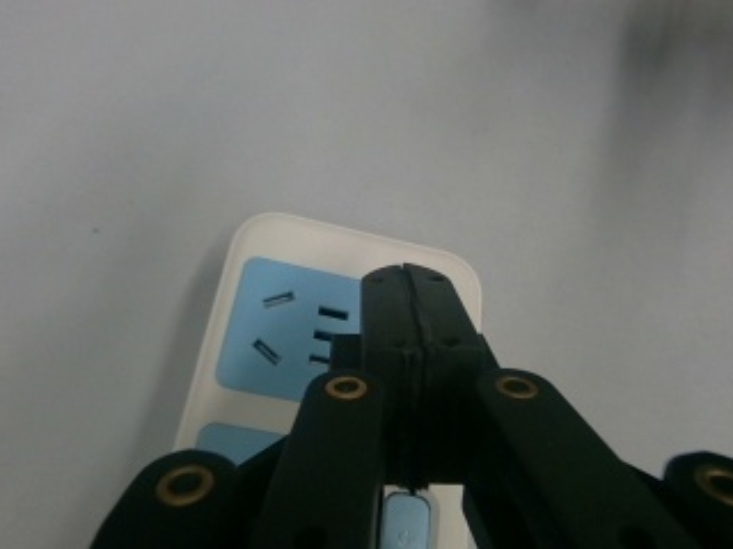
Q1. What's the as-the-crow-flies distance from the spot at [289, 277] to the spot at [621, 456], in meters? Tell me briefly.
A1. They're about 0.124 metres apart.

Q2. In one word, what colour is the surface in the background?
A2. Grey

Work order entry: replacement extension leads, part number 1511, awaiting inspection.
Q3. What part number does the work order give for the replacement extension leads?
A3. The work order gives part number 1511.

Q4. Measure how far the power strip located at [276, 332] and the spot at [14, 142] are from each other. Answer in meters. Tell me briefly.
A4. Just about 0.113 metres.

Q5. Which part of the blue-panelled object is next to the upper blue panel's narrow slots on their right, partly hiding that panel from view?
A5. The black gripper is to the right of the slots, in front of part of the panel.

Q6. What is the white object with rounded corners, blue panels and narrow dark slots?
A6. It is a power strip.

